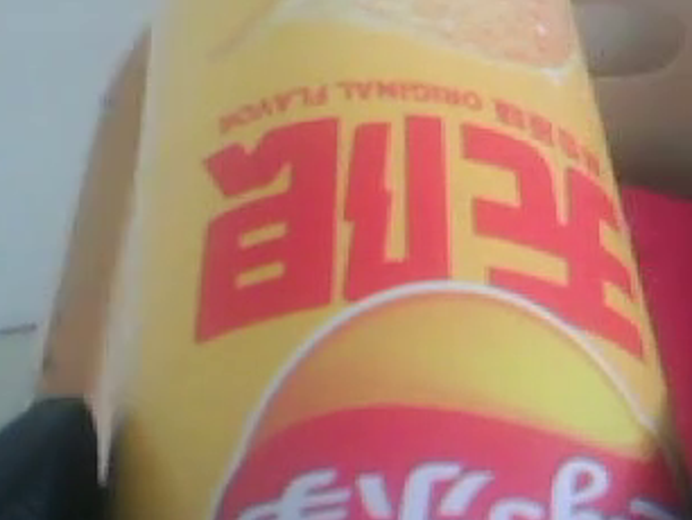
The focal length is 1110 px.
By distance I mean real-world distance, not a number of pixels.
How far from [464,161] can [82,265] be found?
0.119 metres

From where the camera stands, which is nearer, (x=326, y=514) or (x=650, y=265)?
(x=326, y=514)

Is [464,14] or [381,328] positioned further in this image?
[464,14]

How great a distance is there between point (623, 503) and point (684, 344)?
179mm

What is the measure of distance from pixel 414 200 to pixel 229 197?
20 mm

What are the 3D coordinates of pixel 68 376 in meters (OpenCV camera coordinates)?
(-0.050, 0.021, 0.206)

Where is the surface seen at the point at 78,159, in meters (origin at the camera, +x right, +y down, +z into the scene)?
(-0.071, -0.027, 0.301)

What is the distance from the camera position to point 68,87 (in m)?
0.277

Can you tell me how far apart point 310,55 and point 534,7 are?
0.033 m

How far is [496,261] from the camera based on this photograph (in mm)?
107

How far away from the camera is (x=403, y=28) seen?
4.96 inches

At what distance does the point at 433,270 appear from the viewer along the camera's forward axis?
0.105 meters

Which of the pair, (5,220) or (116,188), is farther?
(5,220)

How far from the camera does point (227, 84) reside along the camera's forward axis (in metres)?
0.128

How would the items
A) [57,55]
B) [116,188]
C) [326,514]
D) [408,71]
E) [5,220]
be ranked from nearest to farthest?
1. [326,514]
2. [408,71]
3. [116,188]
4. [57,55]
5. [5,220]

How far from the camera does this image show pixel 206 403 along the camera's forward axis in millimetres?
103

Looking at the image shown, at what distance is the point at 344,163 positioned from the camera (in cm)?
11.4

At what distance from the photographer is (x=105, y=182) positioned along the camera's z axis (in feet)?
0.742

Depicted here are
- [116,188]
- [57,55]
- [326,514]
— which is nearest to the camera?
[326,514]

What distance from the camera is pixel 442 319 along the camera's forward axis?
0.102 m

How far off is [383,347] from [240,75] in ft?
0.140

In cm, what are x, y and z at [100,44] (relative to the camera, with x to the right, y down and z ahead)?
(-5.8, -5.1, 26.6)

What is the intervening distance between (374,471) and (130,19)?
0.191m
